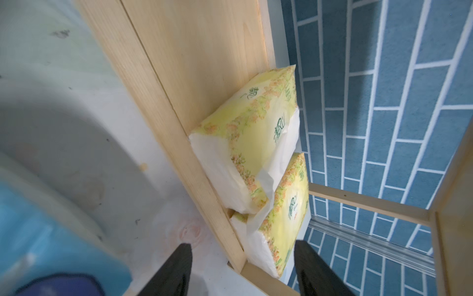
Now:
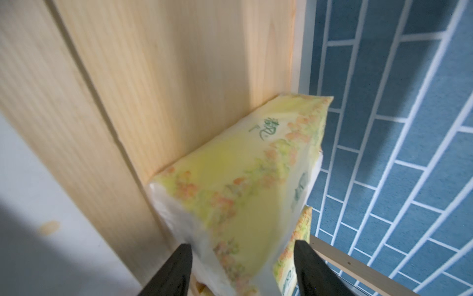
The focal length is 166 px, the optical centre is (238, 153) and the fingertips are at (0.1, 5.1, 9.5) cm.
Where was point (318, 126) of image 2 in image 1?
[285, 86]
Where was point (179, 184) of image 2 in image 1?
[206, 128]
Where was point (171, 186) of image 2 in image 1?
[202, 131]
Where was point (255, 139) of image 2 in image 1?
[244, 100]
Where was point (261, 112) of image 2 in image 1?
[247, 86]
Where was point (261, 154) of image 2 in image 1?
[248, 105]
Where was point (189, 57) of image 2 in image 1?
[198, 58]
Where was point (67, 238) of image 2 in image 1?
[152, 174]
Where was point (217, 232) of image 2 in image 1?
[231, 146]
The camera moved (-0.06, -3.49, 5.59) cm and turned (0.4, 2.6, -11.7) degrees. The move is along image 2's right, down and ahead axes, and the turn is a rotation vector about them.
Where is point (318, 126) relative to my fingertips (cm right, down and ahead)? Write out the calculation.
Same point in image 1: (285, 86)
Lens distortion: small, but non-square pixels can throw off triangulation
Depth ≈ 12.1 cm
Right of the camera ≈ 5.8 cm
Down from the camera ≈ -1.8 cm
Offset = (right, down, depth) - fingertips = (5.8, -1.8, 12.1) - (0.1, 5.1, 9.5) = (5.7, -6.9, 2.6) cm
Would closing now pinch that exact spot? no
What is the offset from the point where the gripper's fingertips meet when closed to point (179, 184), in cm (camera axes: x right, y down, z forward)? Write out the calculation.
Same point in image 1: (206, 128)
Lens distortion: small, but non-square pixels can throw off triangulation
Depth ≈ 7.6 cm
Right of the camera = (x - centre x) · depth / focal length = (179 - 238) · 7.6 / 166 = -2.7 cm
Down from the camera = (y - centre y) · depth / focal length = (184 - 153) · 7.6 / 166 = 1.4 cm
Offset = (right, down, depth) - fingertips = (-2.7, 1.4, 7.6) - (0.1, 5.1, 9.5) = (-2.8, -3.7, -1.9) cm
Would closing now pinch that exact spot? no
